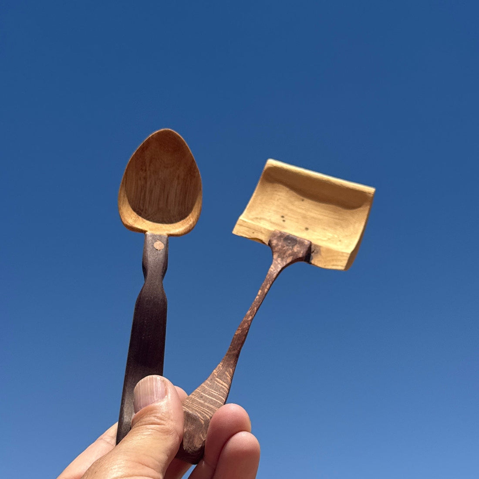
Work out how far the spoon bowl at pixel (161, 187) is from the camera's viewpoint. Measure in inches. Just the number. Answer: 12.7
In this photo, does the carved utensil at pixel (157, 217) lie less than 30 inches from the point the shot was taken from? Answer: Yes.
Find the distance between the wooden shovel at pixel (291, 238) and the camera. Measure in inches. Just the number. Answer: 12.4
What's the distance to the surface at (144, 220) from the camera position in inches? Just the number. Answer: 12.4
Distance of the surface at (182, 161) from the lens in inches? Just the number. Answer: 12.7
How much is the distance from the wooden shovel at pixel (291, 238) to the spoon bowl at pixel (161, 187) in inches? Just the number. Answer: 2.4
